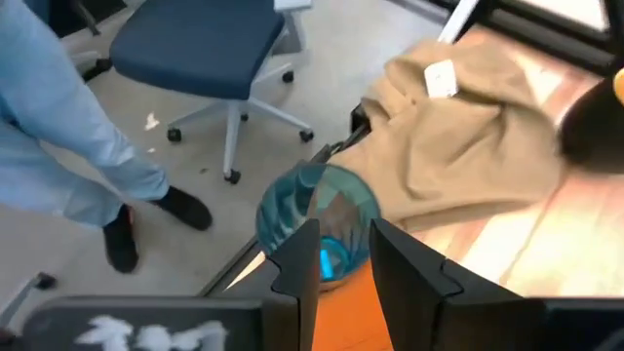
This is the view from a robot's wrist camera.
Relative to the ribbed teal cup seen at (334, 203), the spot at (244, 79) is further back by 70.8 cm.
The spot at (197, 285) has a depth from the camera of 119.0 cm.
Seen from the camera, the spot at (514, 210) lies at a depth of 38.6 cm.
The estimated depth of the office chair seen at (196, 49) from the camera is 102.4 cm.
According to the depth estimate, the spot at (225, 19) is 109.2 cm from the camera.
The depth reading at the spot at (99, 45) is 191.1 cm.
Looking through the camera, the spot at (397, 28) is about 179.7 cm away.
